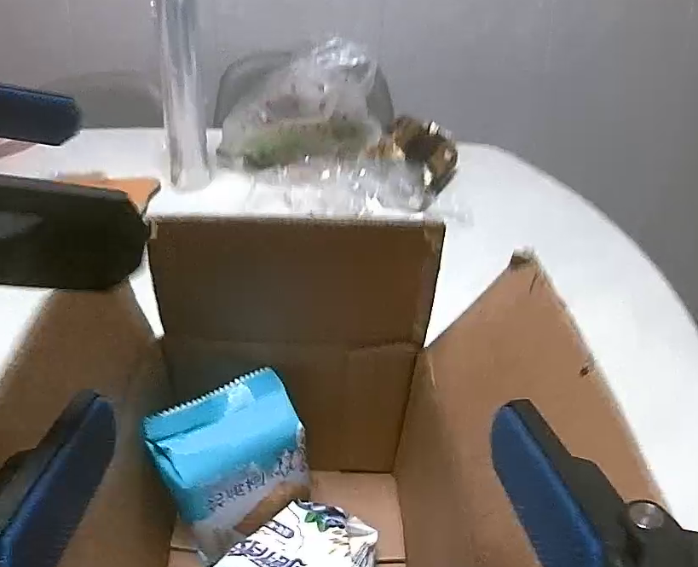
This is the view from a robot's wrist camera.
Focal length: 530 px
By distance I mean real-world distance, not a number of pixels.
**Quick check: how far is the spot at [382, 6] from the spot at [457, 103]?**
From the spot at [382, 6] to the spot at [457, 103] it is 30.0 cm.

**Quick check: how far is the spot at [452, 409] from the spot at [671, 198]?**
From the spot at [452, 409] to the spot at [671, 198] it is 146.2 cm.

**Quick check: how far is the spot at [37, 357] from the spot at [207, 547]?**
From the spot at [37, 357] to the spot at [207, 547] it is 15.2 cm.

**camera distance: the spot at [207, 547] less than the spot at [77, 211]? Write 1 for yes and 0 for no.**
0

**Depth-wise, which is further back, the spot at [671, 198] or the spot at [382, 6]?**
Of the two, the spot at [671, 198] and the spot at [382, 6], the farther is the spot at [671, 198].

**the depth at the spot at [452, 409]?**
In camera coordinates, the spot at [452, 409] has a depth of 21.9 cm.

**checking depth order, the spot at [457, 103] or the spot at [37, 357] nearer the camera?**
Between the spot at [457, 103] and the spot at [37, 357], the one more in the foreground is the spot at [37, 357].

